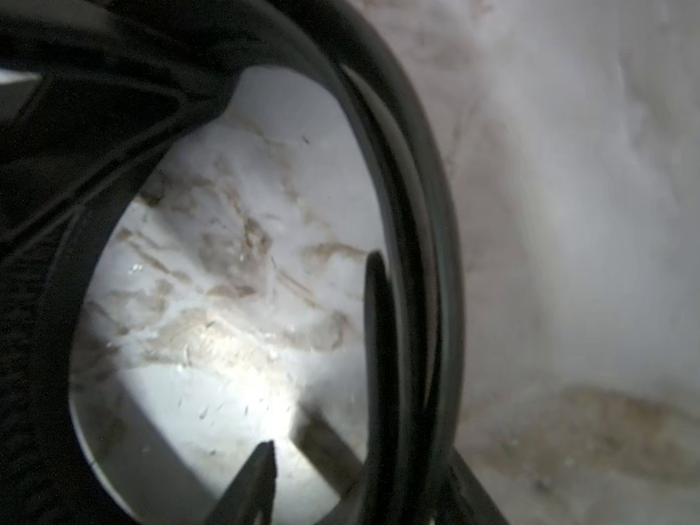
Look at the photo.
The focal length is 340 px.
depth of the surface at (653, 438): 3.3 inches
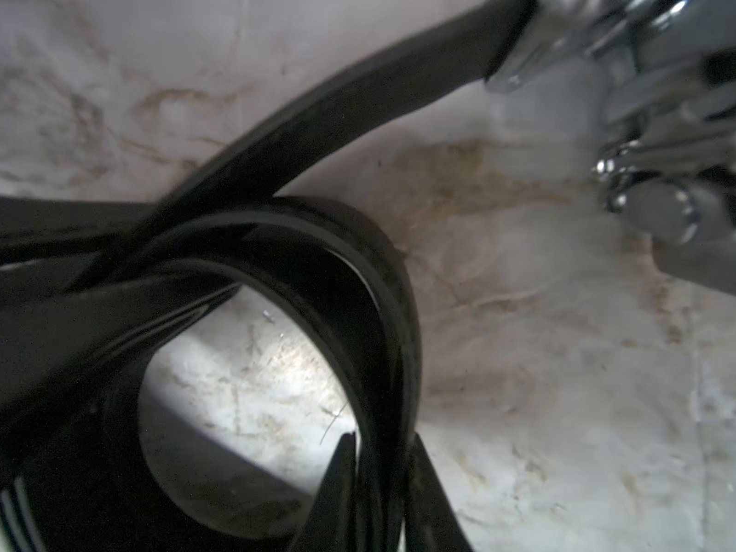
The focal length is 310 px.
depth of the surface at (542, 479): 4.1 inches
